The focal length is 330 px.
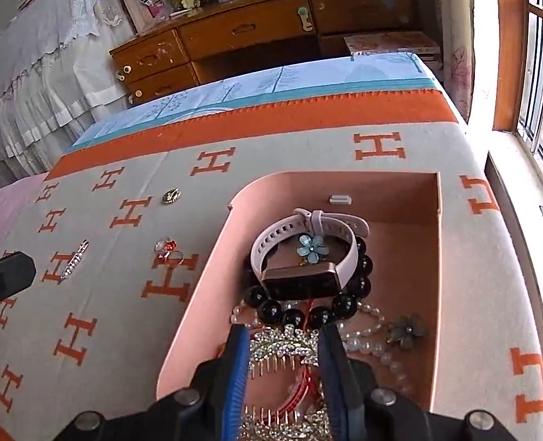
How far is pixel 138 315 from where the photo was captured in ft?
0.777

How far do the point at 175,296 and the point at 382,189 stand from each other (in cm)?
16.8

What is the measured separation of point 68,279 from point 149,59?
115.8 cm

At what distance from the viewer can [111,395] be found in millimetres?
192

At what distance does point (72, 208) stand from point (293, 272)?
367mm

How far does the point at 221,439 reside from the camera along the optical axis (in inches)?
2.53

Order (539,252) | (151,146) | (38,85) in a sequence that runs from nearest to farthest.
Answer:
(151,146) → (539,252) → (38,85)

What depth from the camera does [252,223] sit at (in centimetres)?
23.1

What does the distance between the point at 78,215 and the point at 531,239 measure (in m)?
0.818

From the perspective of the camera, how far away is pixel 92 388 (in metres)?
0.200

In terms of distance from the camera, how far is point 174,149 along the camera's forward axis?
0.407 m

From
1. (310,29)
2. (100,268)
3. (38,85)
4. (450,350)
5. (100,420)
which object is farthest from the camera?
(38,85)

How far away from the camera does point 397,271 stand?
195 mm

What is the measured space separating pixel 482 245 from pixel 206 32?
46.59 inches

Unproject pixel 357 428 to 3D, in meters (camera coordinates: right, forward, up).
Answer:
(0.020, 0.065, -0.049)

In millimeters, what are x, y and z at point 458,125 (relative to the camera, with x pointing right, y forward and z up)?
(190, 290, 101)

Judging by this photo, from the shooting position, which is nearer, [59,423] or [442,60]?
[59,423]

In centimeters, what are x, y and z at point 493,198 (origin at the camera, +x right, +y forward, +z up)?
(17.3, 21.7, 2.1)

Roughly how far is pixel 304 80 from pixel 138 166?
261 millimetres

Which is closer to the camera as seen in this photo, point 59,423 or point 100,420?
point 100,420

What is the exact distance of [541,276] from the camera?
18.80 inches

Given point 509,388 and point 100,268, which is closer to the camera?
point 509,388

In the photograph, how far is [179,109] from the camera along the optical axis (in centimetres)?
50.6
